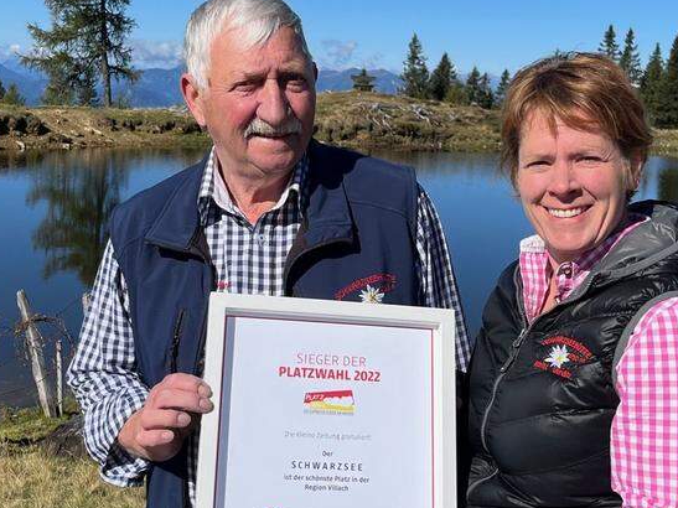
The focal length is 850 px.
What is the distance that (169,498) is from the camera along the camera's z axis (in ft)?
7.38

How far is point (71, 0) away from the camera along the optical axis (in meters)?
47.7

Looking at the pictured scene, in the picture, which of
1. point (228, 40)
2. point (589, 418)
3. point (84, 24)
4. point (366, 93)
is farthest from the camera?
point (366, 93)

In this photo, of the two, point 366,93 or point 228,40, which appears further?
point 366,93

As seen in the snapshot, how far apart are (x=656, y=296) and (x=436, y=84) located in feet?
256

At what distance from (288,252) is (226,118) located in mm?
380

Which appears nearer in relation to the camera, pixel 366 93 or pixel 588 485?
pixel 588 485

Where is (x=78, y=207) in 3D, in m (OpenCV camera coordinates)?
(-8.04, -1.46, 26.79)

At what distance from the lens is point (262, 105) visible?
215 cm

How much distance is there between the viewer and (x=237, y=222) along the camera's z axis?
2.29 metres

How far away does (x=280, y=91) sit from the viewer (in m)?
2.16

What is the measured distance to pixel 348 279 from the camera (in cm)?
219

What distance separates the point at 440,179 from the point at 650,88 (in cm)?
4277

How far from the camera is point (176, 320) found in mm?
2194

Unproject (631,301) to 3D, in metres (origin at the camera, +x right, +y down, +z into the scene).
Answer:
(0.57, 0.09, 1.62)

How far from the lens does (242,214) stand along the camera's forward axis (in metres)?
2.28

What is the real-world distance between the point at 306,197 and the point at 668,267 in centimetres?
101

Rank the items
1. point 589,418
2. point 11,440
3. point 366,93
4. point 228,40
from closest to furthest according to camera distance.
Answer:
point 589,418
point 228,40
point 11,440
point 366,93

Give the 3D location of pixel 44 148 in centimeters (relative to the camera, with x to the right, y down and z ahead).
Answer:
(-1451, -526, 4270)

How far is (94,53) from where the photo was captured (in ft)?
161

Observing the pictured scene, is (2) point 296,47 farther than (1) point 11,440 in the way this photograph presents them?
No

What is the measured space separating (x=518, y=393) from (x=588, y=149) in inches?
21.5

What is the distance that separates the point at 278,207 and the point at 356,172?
24 cm
